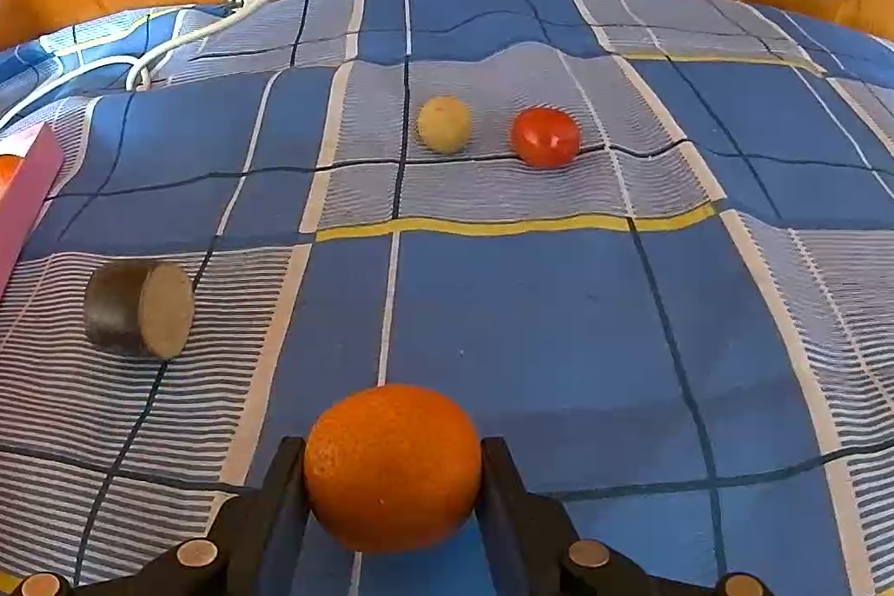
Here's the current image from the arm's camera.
Operator: From the camera's angle, does the tomato at pixel (545,135) head right if it's pushed at the orange at pixel (392,466)?
1) no
2) yes
Robot: 1) no
Operator: In a list sorted by decreasing x-coordinate, would an object exactly at the image centre come after or before the blue checked cloth at pixel (793,310)?
1) after
2) before
Robot: 1) after
Operator: If a plate must go to the left of both the orange at pixel (392,466) and the tomato at pixel (545,135) in the image, which one must it go beside, the orange at pixel (392,466) or the tomato at pixel (545,135)?
1) the orange
2) the tomato
Robot: 1) the orange
Operator: If the two were slid sideways, each keeping its distance from the camera, until they overlapped in the picture, which of the yellowish fruit at pixel (443,123) or the orange at pixel (392,466) would be on top?
1) the yellowish fruit
2) the orange
Robot: 2) the orange
Operator: Plotting raw top-origin pixel (x, y) centers on a standard y-up chart, which point sits nearer the chart's top, the yellowish fruit at pixel (443,123) or the orange at pixel (392,466)?
1) the yellowish fruit
2) the orange
Robot: 2) the orange
